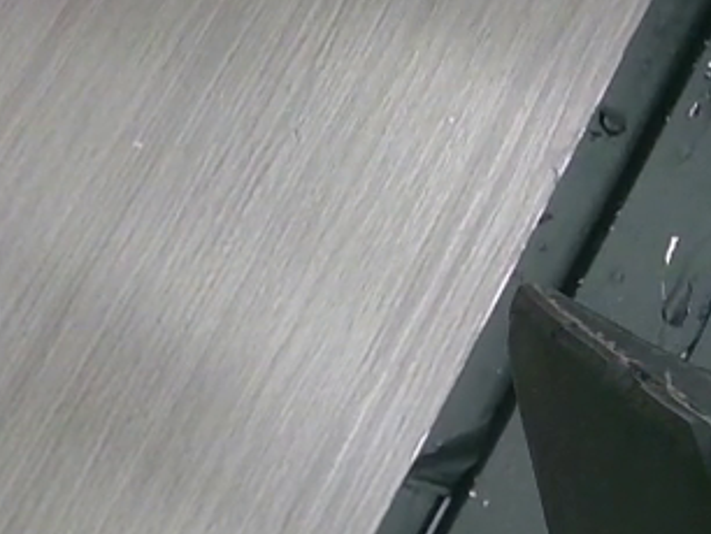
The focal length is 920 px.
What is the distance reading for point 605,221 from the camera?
0.441 metres

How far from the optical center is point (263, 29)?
1.346 ft

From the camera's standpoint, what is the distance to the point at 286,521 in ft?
1.304

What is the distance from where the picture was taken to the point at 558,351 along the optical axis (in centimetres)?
13.0

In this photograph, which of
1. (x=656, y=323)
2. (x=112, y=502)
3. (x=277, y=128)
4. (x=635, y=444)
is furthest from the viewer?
(x=656, y=323)

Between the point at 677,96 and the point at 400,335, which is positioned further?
the point at 677,96

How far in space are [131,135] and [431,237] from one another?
14.2 centimetres

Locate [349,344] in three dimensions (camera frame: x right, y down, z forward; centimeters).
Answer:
(-0.3, 3.4, 40.8)

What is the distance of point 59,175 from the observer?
388 millimetres

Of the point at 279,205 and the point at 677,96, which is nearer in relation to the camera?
the point at 279,205

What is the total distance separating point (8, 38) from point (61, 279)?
0.363 feet

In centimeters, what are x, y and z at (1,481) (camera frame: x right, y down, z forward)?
(-14.7, 8.9, 37.5)

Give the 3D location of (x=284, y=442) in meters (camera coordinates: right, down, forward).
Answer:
(-0.031, 0.075, 0.399)

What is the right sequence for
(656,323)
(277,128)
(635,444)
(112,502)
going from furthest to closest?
(656,323), (277,128), (112,502), (635,444)

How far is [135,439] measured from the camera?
15.24 inches

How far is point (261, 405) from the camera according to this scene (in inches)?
15.68

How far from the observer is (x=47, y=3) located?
392mm

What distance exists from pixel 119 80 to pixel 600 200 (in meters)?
0.234

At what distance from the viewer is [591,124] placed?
1.476 feet

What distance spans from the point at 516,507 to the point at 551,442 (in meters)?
0.295

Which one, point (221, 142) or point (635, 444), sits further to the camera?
point (221, 142)

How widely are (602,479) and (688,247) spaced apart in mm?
351

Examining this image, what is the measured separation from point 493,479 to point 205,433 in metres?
0.128
